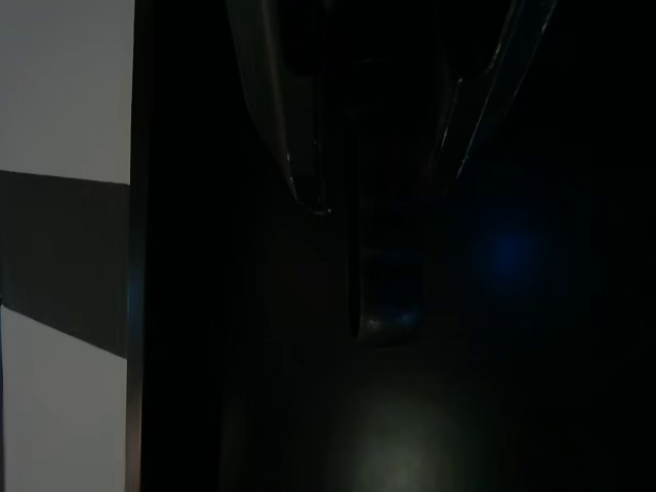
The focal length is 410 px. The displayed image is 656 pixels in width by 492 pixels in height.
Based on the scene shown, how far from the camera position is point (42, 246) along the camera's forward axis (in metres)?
0.856

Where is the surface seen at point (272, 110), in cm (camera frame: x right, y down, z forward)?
(-1.0, -2.5, 7.0)

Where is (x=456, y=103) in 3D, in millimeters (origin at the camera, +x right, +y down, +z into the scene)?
(22, -26, 70)

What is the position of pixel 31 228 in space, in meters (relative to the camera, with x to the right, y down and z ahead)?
(-0.642, -0.054, 0.862)

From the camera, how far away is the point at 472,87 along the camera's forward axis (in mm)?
67

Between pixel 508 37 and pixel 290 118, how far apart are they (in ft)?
0.120

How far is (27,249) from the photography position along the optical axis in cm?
87.5

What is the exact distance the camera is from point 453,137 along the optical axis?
3.02 inches

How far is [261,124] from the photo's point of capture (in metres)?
0.075

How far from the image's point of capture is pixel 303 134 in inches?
2.89

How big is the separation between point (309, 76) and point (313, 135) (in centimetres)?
1.2

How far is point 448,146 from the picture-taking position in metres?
0.079

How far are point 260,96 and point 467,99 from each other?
35 mm

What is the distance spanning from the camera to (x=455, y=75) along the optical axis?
0.219ft

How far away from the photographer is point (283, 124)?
7.2 centimetres
